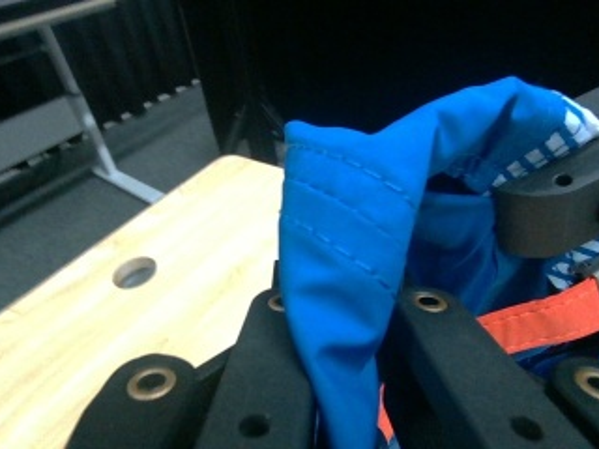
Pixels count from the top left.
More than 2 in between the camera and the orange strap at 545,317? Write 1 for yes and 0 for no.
1

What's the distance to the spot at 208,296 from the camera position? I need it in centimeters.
42.1 cm from the camera.

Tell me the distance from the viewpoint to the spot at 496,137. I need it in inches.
3.1 in from the camera.

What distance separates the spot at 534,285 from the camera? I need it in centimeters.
Estimated at 10.7 cm.

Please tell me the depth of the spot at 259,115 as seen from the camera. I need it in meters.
1.539 m.

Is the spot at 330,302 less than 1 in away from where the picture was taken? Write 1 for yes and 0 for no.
0

